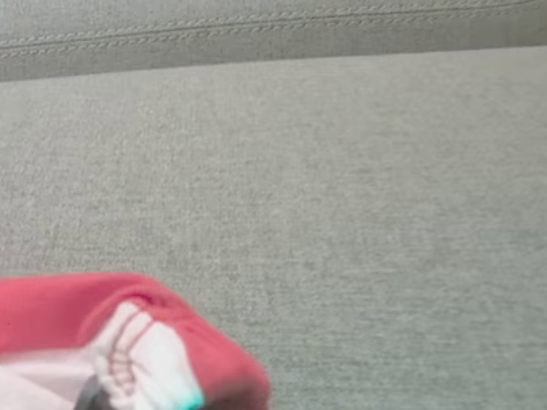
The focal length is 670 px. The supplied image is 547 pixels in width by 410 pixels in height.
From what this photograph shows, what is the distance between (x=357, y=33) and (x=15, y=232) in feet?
1.064

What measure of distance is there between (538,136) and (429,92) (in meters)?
0.047

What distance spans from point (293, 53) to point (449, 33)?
9.6 cm

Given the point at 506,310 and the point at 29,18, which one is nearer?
the point at 506,310

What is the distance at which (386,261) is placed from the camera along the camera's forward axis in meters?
0.183

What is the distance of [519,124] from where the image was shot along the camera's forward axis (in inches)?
9.98

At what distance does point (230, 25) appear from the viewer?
18.01 inches

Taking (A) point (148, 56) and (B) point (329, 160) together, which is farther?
(A) point (148, 56)

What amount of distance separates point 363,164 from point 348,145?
0.014 meters

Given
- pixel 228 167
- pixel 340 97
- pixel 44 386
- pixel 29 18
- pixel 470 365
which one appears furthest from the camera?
pixel 29 18

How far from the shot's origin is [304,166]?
22.4 centimetres

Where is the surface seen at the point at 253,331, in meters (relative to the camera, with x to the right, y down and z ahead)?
(-0.004, 0.030, 0.157)

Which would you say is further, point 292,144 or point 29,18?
point 29,18

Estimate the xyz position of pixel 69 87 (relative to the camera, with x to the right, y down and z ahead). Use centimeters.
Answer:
(-8.9, -5.2, 29.8)

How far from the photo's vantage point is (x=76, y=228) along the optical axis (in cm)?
18.9

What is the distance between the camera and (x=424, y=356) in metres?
0.155

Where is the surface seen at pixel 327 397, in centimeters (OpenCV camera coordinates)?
(1.2, 4.1, 14.4)

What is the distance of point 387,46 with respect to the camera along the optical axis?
1.530 ft

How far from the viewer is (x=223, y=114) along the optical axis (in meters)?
0.260

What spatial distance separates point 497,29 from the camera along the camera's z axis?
0.478m

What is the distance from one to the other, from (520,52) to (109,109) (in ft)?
0.594

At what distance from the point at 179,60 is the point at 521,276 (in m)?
0.320

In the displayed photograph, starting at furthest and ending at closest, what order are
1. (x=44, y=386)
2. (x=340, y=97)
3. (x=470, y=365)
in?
(x=340, y=97), (x=470, y=365), (x=44, y=386)
